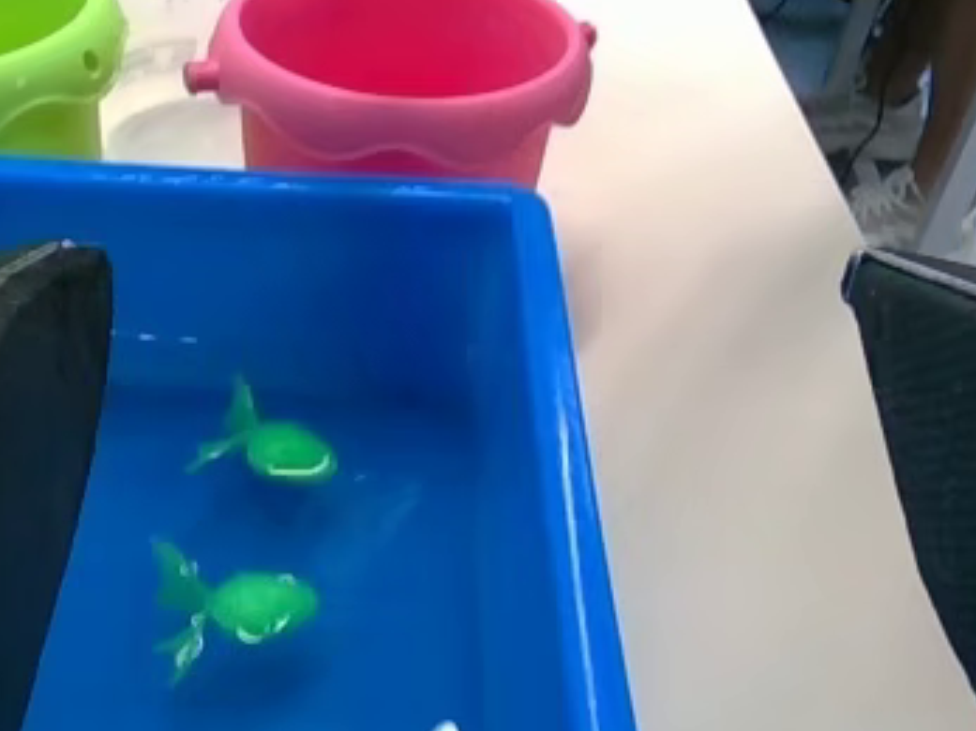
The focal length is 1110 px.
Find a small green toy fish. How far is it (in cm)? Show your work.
Location: (257, 608)
Edges: (177, 611), (315, 607)
Apparent size = sqrt((315 - 177)^2 + (611 - 607)^2) = 138 px
Physical size ≈ 3.1 cm
Depth = focal length * physical size / apparent size = 1110 * 3.1 / 138 = 24.9 cm
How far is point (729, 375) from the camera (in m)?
0.361
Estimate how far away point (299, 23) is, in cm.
37.0
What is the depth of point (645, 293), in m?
0.388
